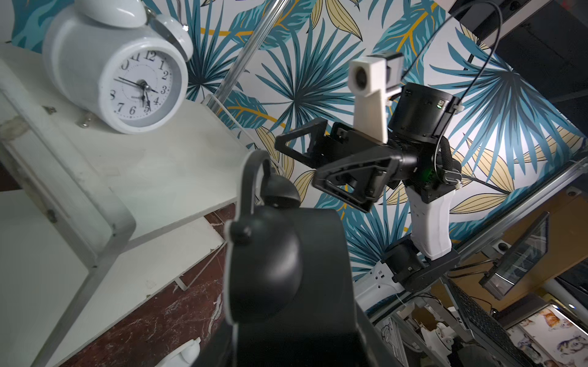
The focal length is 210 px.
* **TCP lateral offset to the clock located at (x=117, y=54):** left: 11.8 cm
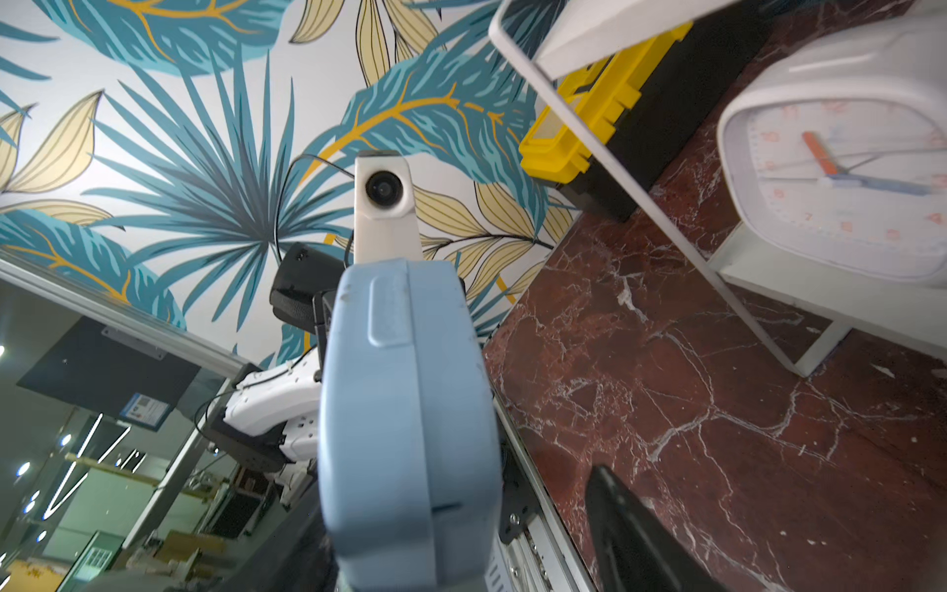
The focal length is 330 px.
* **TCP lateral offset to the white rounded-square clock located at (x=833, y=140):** right: 15.2 cm
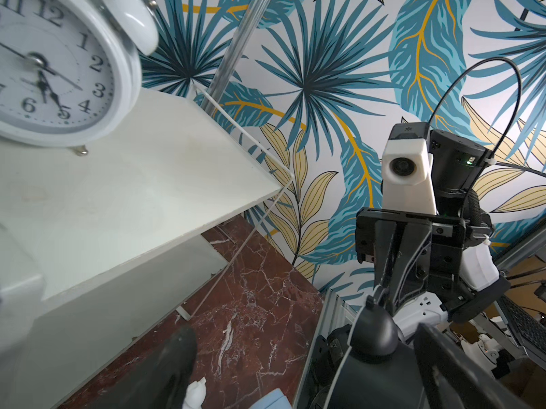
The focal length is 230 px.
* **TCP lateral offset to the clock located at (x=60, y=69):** left: 13.6 cm
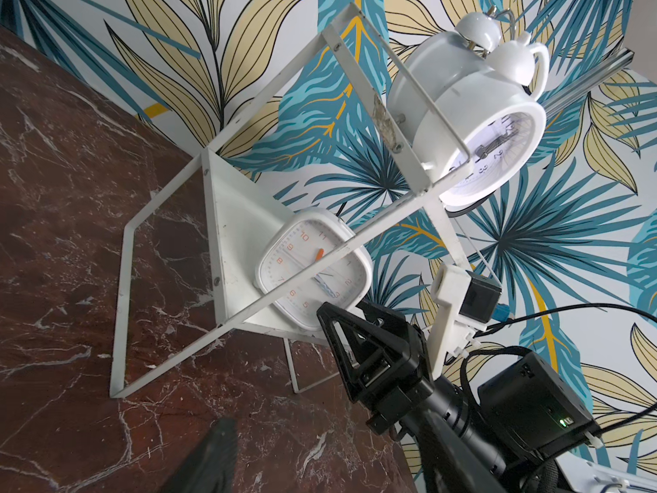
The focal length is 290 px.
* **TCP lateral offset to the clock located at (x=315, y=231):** left: 1.0 cm
